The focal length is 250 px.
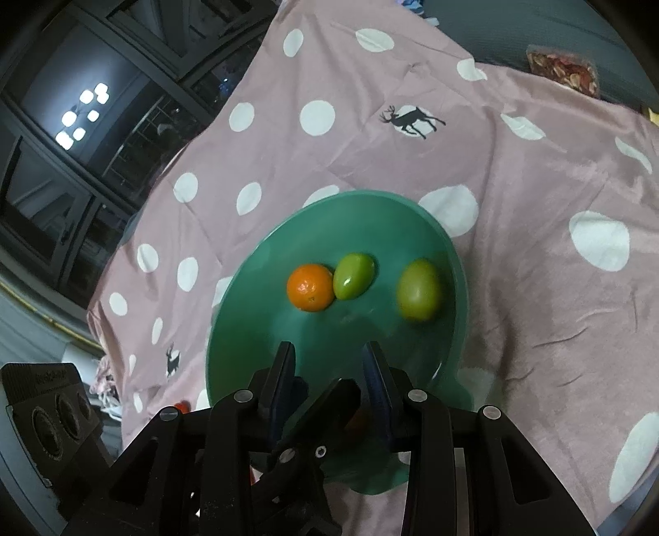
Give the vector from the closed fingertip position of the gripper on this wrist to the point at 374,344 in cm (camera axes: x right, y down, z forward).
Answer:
(2.0, -0.9, -1.6)

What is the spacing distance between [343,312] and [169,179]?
20.64 inches

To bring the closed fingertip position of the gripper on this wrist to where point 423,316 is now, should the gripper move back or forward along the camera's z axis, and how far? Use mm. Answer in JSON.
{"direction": "forward", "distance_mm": 35}

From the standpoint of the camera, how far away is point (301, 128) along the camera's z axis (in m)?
0.397

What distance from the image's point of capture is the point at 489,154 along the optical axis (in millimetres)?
225

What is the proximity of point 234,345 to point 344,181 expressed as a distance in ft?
0.837

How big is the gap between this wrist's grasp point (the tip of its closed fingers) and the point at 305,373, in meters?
0.107

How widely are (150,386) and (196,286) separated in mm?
254

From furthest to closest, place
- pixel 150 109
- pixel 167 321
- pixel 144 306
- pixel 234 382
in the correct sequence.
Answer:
pixel 150 109, pixel 144 306, pixel 167 321, pixel 234 382

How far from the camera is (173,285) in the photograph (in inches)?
19.25

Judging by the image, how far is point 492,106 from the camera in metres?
0.255

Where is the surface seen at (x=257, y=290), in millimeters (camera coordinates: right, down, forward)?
(-69, 8, 241)

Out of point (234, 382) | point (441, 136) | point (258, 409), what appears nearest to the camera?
point (258, 409)

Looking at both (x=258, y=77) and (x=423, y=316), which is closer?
(x=423, y=316)

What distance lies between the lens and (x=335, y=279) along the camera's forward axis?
0.734 feet

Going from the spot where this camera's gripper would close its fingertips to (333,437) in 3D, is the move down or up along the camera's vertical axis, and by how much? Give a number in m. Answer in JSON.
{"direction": "down", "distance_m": 0.025}

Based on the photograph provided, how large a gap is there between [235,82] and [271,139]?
37.08 inches

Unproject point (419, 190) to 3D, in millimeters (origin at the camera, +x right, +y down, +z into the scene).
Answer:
(101, -104, 260)

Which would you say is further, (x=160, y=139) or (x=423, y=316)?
(x=160, y=139)

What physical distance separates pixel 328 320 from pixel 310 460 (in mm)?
168

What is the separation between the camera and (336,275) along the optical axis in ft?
0.731

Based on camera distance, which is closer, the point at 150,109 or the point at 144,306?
the point at 144,306

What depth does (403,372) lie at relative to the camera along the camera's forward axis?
0.309 feet

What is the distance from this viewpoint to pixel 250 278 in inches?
9.26

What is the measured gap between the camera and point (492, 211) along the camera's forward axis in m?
0.184

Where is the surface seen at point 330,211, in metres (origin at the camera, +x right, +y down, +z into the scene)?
(0.001, -0.060, 0.208)

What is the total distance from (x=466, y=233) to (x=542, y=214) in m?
0.080
